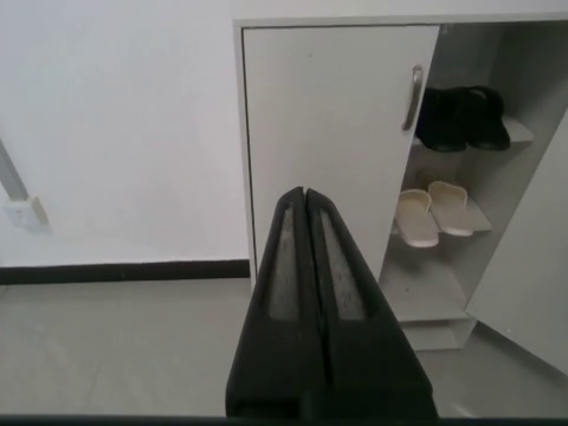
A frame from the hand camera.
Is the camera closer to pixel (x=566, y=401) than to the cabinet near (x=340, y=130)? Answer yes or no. No
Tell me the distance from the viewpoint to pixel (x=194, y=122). 29.8 in
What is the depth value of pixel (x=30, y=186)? 32.5 in
